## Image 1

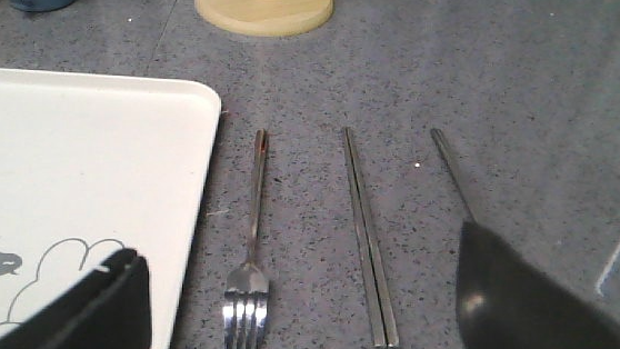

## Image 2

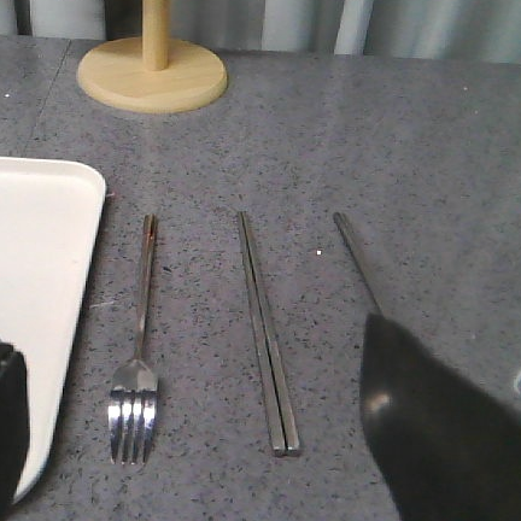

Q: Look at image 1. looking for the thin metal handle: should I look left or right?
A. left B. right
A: B. right
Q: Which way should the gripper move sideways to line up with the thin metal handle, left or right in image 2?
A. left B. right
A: A. left
